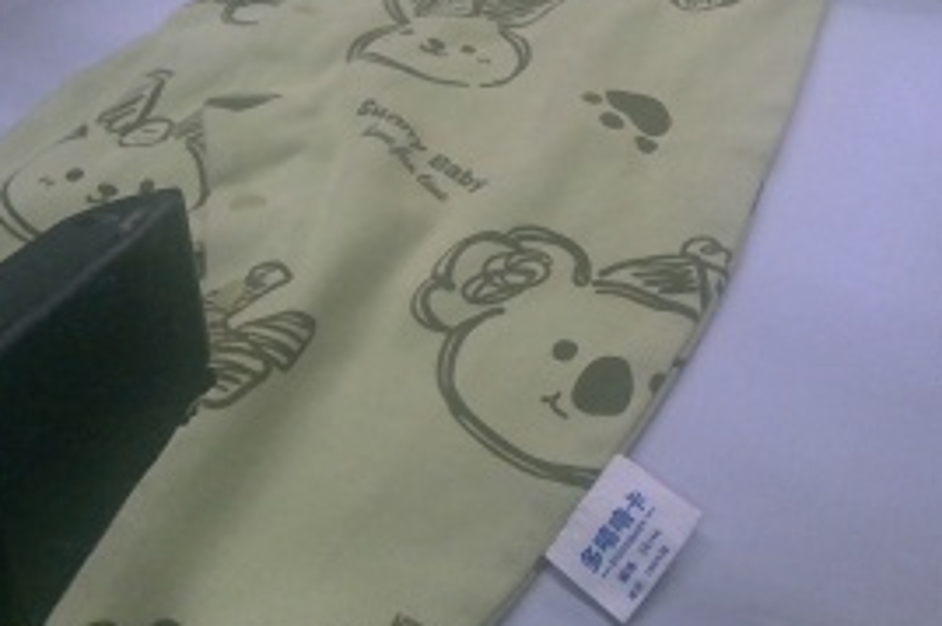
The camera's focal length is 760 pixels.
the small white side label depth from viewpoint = 0.148m.
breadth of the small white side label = 0.019m.
